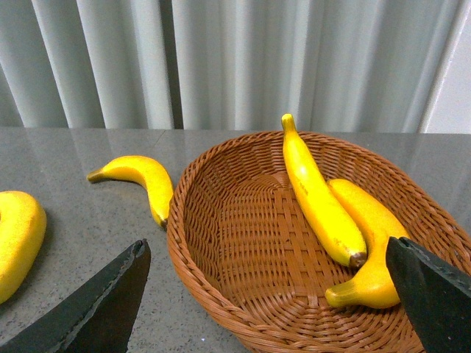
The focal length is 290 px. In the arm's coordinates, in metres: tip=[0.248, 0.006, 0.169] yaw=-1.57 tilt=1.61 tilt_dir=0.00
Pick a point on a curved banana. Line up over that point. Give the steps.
Curved banana: at (141, 169)
Spot straight below the gripper: below the image
Offset right in the image ~ -0.142 m
Offset up in the image ~ 0.291 m
Image right, in the arm's axes = (cos(yaw), sin(yaw)) = (cos(-1.57), sin(-1.57)) = (0.001, -1.000)
Image up, in the arm's axes = (-sin(yaw), cos(yaw)) = (1.000, 0.001)
Move = offset right * image right + offset up * image up = -0.142 * (0.001, -1.000) + 0.291 * (1.000, 0.001) = (0.291, 0.142) m
New position = tip + move = (0.248, 0.006) + (0.291, 0.142) = (0.539, 0.148) m
Length of the move = sqrt(0.291**2 + 0.142**2) = 0.324 m
Lined up before moving (within 0.02 m)? 0.324 >= 0.02, so no
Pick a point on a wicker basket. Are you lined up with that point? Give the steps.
Wicker basket: at (247, 255)
Spot straight below the gripper: below the image
Offset right in the image ~ 0.001 m
Offset up in the image ~ 0.150 m
Image right, in the arm's axes = (cos(yaw), sin(yaw)) = (cos(-1.57), sin(-1.57)) = (0.001, -1.000)
Image up, in the arm's axes = (-sin(yaw), cos(yaw)) = (1.000, 0.001)
Move = offset right * image right + offset up * image up = 0.001 * (0.001, -1.000) + 0.150 * (1.000, 0.001) = (0.150, -0.001) m
New position = tip + move = (0.248, 0.006) + (0.150, -0.001) = (0.398, 0.005) m
Length of the move = sqrt(0.150**2 + (-0.001)**2) = 0.150 m
Lined up (within 0.02 m)? 0.150 >= 0.02, so no
